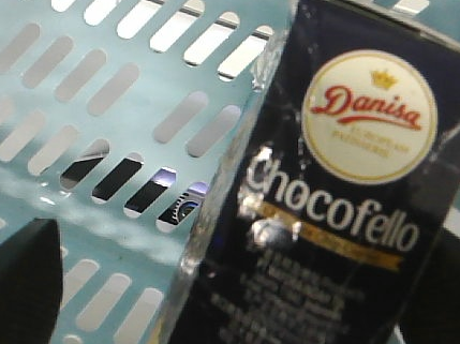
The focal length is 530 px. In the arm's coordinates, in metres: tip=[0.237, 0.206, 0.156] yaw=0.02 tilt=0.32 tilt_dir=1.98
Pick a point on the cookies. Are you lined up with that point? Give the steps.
Cookies: at (342, 203)
Spot straight below the gripper: (226, 255)
Offset right in the image ≈ 0.022 m
Offset up in the image ≈ 0.019 m
Image right, in the arm's axes = (cos(yaw), sin(yaw)) = (cos(0.02), sin(0.02)) = (1.000, 0.020)
Image up, in the arm's axes = (-sin(yaw), cos(yaw)) = (-0.020, 1.000)
Move = offset right * image right + offset up * image up = 0.022 * (1.000, 0.020) + 0.019 * (-0.020, 1.000) = (0.022, 0.019) m
New position = tip + move = (0.237, 0.206) + (0.022, 0.019) = (0.259, 0.225) m
Length of the move = sqrt(0.022^2 + 0.019^2) = 0.029 m
Lined up (within 0.02 m)? 0.029 >= 0.02, so no
